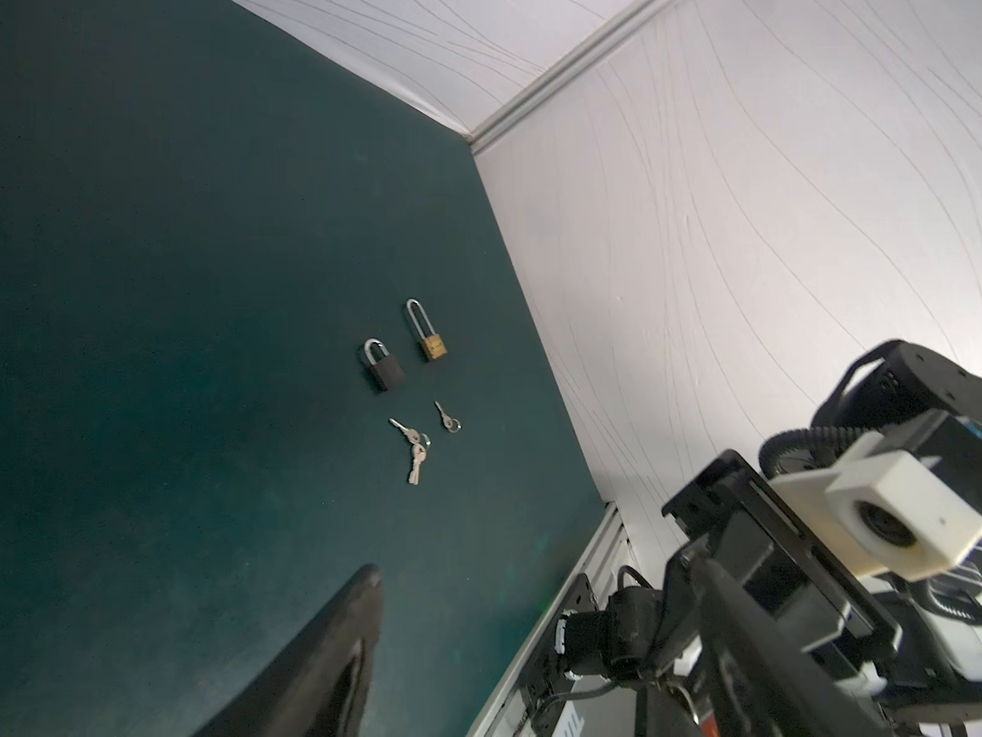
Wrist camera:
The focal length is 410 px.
Given the closed black padlock @ (383, 367) and the brass padlock @ (429, 338), the object more distant from the gripper's fingertips is the brass padlock.
The correct sideways move for the gripper to avoid the single key is to the right.
